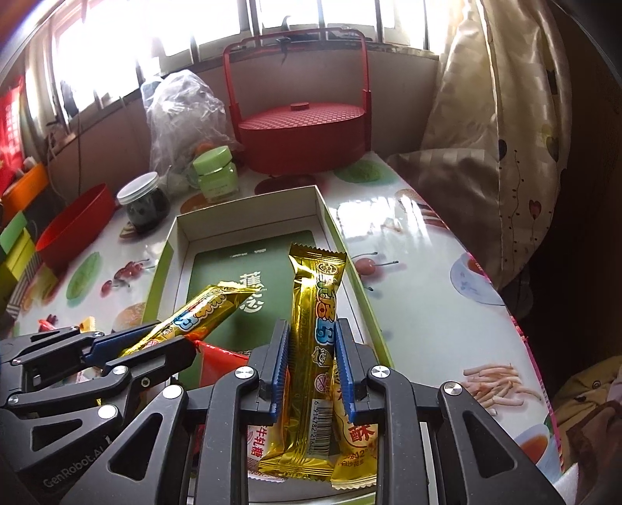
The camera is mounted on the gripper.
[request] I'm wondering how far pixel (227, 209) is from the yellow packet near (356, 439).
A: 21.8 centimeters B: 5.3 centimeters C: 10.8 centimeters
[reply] A
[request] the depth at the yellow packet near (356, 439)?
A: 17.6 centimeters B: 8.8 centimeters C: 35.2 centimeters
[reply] B
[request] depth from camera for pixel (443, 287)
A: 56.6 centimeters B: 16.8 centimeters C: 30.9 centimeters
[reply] B
